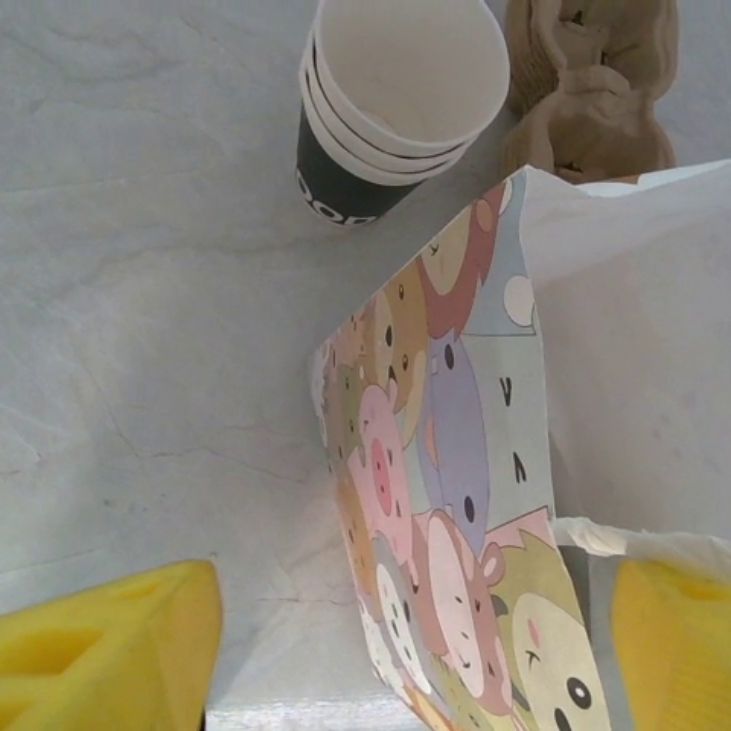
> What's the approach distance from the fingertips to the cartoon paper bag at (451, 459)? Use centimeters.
5.7
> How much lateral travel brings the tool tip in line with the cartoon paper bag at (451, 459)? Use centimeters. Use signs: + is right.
+0.9
